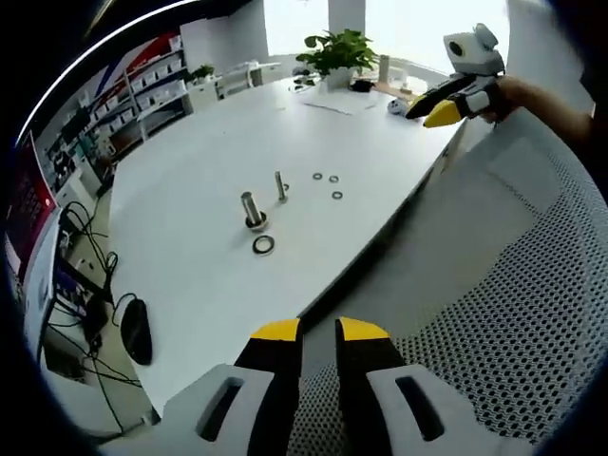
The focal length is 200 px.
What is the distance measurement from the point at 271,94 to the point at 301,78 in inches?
7.01

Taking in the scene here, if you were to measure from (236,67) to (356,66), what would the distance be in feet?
8.93

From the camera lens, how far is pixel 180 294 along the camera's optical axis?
0.817 ft

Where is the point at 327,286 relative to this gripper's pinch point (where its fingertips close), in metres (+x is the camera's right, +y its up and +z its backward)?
(0.018, -0.022, -0.132)

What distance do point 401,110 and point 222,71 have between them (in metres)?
3.25

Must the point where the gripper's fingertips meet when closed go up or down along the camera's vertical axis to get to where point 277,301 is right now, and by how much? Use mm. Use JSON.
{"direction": "down", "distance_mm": 41}

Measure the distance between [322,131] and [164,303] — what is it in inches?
21.49

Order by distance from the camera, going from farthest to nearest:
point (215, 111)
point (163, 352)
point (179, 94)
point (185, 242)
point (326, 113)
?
point (179, 94) → point (215, 111) → point (326, 113) → point (185, 242) → point (163, 352)

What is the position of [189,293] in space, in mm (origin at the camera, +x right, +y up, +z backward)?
(-191, -94, -251)

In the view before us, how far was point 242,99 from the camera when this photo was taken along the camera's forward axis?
0.84 meters

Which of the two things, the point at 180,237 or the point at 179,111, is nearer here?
the point at 180,237

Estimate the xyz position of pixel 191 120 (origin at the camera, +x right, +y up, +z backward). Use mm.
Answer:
(-624, 555, -754)

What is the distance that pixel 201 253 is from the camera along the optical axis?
0.29m

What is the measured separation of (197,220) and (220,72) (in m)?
3.42

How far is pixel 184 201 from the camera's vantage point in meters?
0.37

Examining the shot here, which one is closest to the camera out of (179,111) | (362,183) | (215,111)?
(362,183)

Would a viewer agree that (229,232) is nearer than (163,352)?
No

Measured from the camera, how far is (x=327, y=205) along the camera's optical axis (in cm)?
34.1

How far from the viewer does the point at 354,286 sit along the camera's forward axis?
0.26 m

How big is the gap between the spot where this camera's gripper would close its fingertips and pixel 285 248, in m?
0.18

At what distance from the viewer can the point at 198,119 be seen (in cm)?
74.3

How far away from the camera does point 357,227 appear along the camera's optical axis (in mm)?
311

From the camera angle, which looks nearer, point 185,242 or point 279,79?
point 185,242

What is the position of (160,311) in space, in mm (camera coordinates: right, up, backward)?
(-248, -128, -229)

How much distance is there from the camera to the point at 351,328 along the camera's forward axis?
0.09 metres

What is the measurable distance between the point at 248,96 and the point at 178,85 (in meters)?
2.43

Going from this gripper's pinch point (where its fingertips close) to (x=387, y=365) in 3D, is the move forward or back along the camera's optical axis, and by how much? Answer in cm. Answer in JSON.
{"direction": "back", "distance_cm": 6.4}
